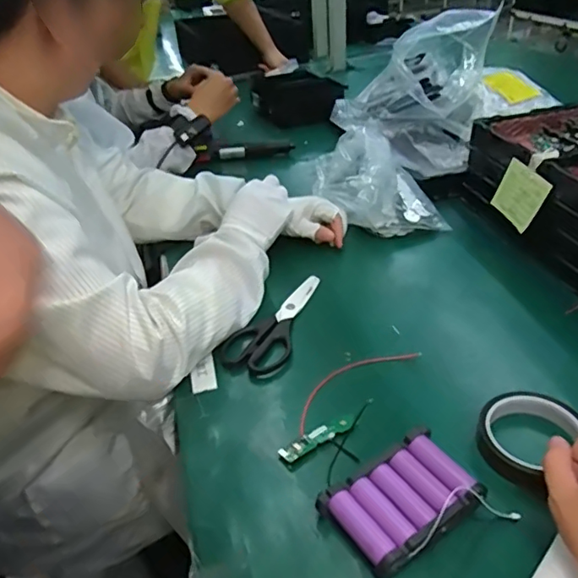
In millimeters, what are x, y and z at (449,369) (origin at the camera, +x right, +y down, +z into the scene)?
(169, 84, 565)

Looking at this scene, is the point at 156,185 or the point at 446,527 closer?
the point at 446,527

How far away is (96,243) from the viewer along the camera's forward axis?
1.936 feet

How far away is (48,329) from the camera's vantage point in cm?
49.2

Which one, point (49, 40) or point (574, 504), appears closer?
point (574, 504)

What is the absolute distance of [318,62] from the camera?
6.282 feet

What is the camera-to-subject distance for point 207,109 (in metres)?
1.124

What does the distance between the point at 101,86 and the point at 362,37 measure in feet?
3.854

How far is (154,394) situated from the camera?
56.1 cm

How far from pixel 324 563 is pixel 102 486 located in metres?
0.456

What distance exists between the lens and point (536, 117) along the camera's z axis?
84.1 centimetres

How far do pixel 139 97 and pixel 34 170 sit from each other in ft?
3.015

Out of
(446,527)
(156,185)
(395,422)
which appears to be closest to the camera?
(446,527)

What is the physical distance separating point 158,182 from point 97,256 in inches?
12.56

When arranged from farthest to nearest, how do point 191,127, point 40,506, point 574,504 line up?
point 191,127
point 40,506
point 574,504

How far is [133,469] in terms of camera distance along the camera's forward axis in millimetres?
766

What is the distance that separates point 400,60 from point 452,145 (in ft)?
0.685

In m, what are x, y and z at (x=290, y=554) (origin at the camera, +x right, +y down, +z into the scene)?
(0.001, 0.206, 0.419)

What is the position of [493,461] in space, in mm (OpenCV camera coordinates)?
(184, 155, 486)

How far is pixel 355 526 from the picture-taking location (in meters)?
0.415

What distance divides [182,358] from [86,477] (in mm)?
311

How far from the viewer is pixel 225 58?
2.124 meters

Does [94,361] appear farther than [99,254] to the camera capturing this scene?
No
